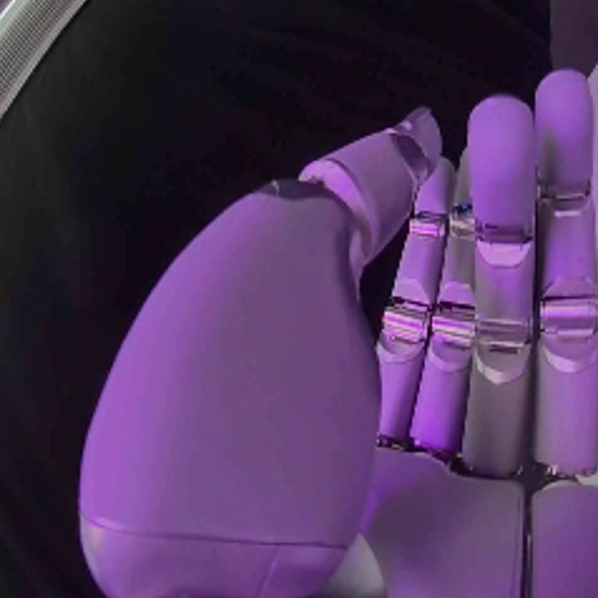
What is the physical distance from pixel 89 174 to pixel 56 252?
0.19 m

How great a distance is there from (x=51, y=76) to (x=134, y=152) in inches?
20.95

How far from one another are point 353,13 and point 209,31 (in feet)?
1.36

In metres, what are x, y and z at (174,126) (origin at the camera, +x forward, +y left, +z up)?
(0.815, 0.328, 0.344)

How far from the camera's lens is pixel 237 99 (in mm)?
807

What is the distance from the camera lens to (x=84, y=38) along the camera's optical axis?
3.067 ft

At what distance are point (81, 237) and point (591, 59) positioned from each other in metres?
1.04

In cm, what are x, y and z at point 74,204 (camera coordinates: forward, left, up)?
(80.9, 60.9, 18.3)

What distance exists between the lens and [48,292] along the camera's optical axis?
770 millimetres

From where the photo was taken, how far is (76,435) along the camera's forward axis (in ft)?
2.27

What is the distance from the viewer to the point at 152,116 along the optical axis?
0.83 m

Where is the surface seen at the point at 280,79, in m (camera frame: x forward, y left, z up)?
(0.803, 0.056, 0.444)

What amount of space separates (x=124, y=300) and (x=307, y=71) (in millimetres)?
633

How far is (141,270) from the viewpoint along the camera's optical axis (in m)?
0.76

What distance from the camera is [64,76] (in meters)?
0.91

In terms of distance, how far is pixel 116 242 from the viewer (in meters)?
0.78

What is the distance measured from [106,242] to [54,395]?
1.073 feet

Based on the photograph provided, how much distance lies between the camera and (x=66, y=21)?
97.6 cm
